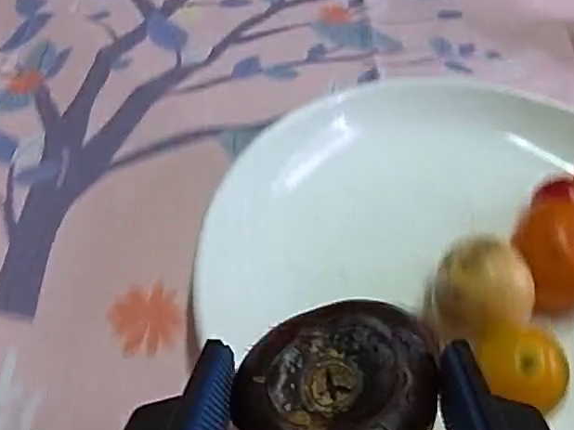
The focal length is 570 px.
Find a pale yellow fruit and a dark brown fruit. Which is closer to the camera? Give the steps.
Pale yellow fruit: pixel (484, 284), depth ≈ 19.6 cm
Dark brown fruit: pixel (334, 393), depth ≈ 11.2 cm
Compare the depths: 11.2 < 19.6
Closer to the camera: dark brown fruit
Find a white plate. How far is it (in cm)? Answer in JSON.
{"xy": [345, 201], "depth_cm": 26.3}
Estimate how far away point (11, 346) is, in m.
0.200
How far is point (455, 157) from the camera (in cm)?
29.3
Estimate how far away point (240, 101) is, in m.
0.323
